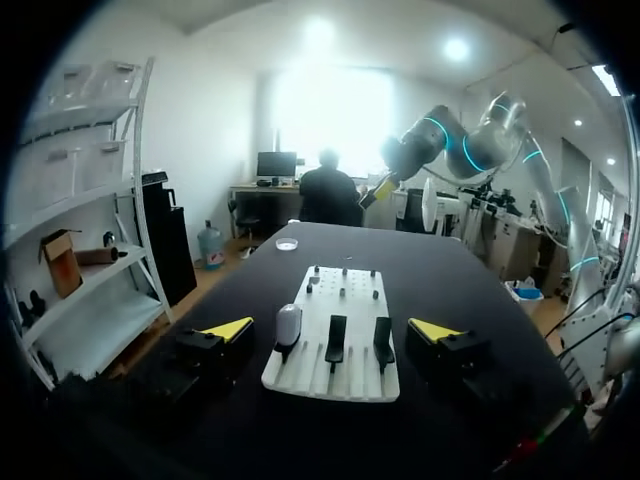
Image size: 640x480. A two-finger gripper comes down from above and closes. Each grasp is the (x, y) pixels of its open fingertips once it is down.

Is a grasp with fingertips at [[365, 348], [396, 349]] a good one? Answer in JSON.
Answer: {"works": true}

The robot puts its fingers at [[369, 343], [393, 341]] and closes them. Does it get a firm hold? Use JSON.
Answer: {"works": true}

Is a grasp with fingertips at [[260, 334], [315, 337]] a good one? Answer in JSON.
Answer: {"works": true}

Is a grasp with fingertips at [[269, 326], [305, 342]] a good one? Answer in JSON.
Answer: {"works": true}

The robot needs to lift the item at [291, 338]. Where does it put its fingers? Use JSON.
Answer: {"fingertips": [[270, 331], [306, 335]]}

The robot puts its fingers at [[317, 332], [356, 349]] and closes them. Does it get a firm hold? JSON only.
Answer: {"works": true}

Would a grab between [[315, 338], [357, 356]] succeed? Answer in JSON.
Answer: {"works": true}

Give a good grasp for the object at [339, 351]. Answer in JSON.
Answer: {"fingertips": [[318, 346], [351, 350]]}

